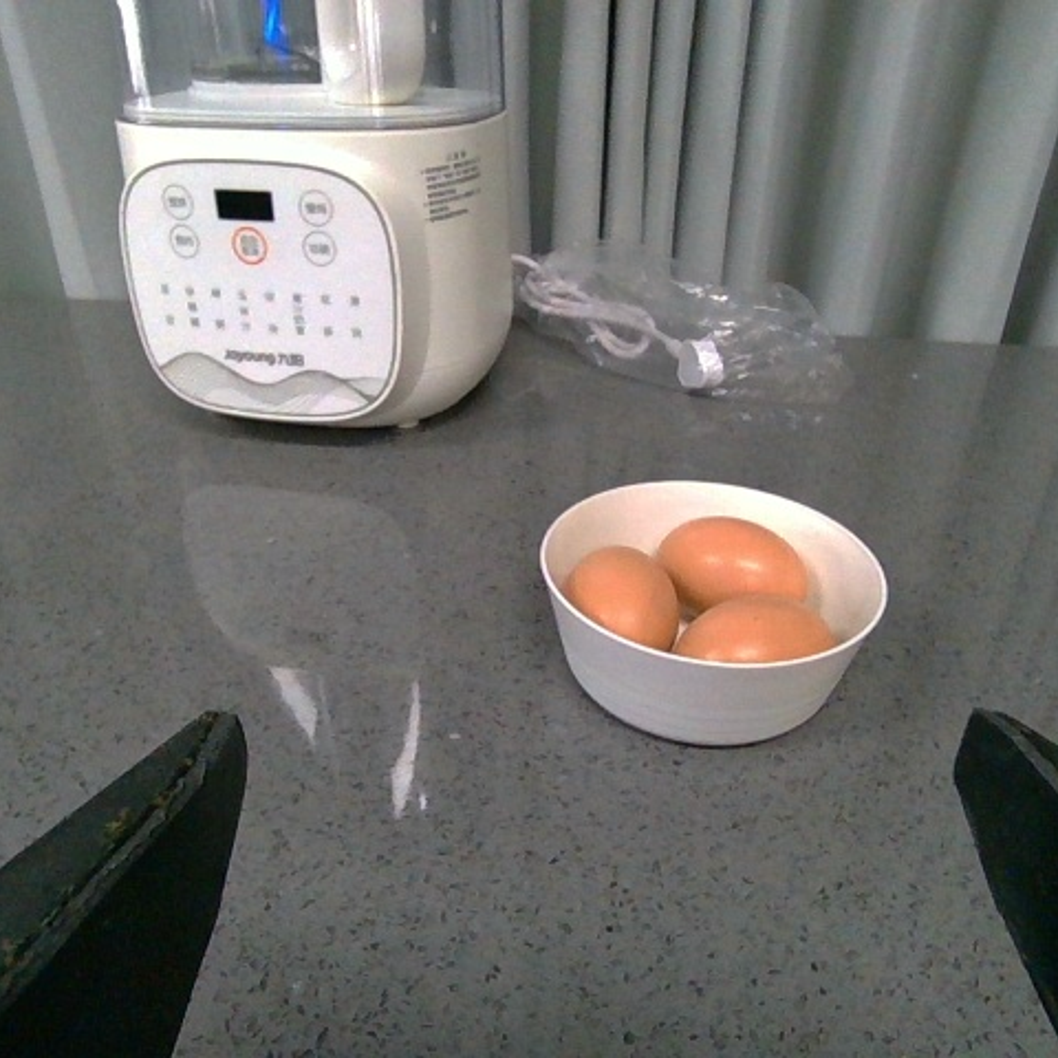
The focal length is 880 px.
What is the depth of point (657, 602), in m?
0.30
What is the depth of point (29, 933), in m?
0.07
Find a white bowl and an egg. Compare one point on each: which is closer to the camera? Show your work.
White bowl: pixel (684, 699), depth ≈ 27.1 cm
Egg: pixel (616, 585), depth ≈ 30.2 cm
Depths: 27.1 < 30.2
Closer to the camera: white bowl
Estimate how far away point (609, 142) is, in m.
0.63
